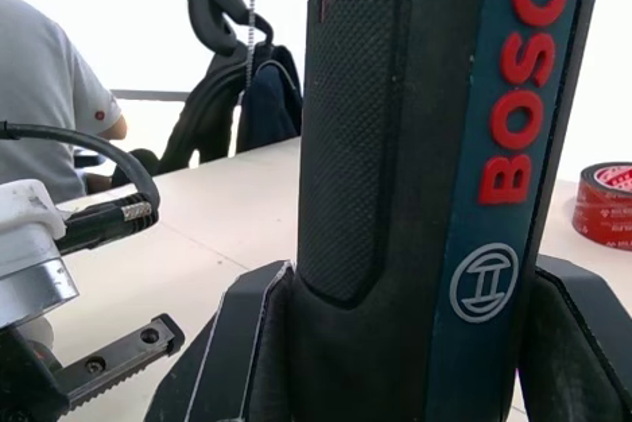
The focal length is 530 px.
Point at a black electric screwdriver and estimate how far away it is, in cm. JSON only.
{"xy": [445, 45], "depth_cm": 5.8}
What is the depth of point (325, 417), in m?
0.081
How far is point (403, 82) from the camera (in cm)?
6.1
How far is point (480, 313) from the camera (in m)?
0.071
